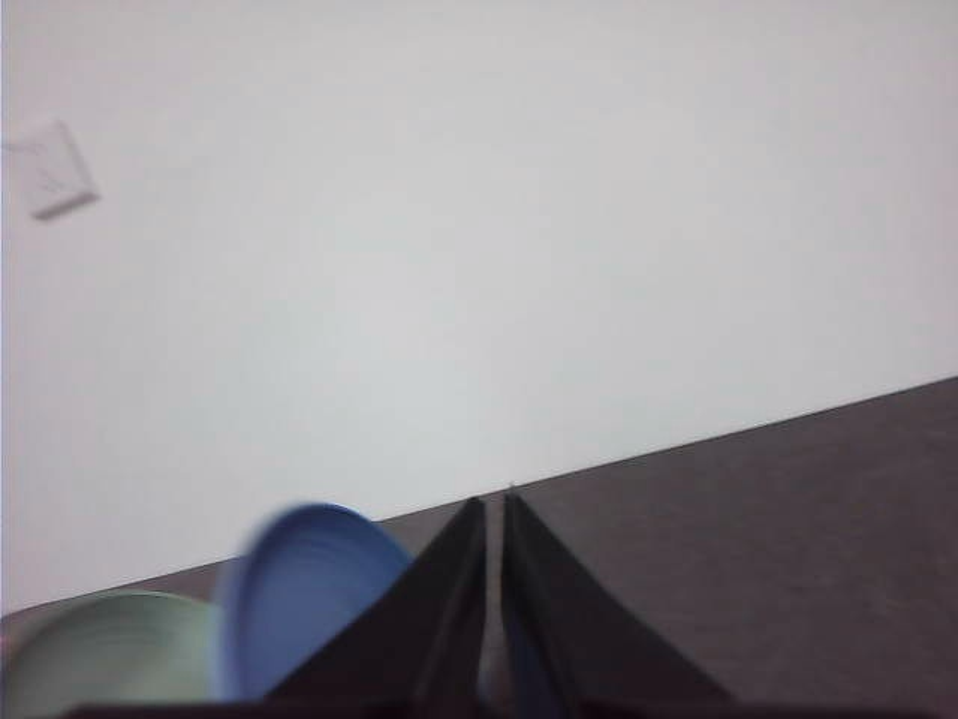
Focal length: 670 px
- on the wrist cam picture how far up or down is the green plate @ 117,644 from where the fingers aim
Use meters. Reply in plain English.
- The end-effector-frame vertical offset from the gripper line to the green plate @ 117,644 comes out to 0.247m down.
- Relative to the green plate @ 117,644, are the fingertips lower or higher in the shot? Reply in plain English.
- In the shot, the fingertips appear higher than the green plate @ 117,644.
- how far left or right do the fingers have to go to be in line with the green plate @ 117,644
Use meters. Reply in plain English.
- For the fingers to line up with the green plate @ 117,644, the hand should shift 0.232m left.
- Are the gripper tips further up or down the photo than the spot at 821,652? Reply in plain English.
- In the photo, the gripper tips appear further up.
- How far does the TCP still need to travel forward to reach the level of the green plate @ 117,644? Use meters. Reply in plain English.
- Along where the gripper points, the separation between its tips and the green plate @ 117,644 is 0.224m.
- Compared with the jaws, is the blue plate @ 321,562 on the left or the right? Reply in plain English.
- The blue plate @ 321,562 is positioned to the gripper's left.
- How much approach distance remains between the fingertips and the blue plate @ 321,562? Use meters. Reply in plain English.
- In the pointing direction, the distance still to close between the jaws and the blue plate @ 321,562 is 0.217m.
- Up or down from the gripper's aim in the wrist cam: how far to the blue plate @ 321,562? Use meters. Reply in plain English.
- In the tool frame, the up-or-down offset from the tool line to the blue plate @ 321,562 is 0.179m down.
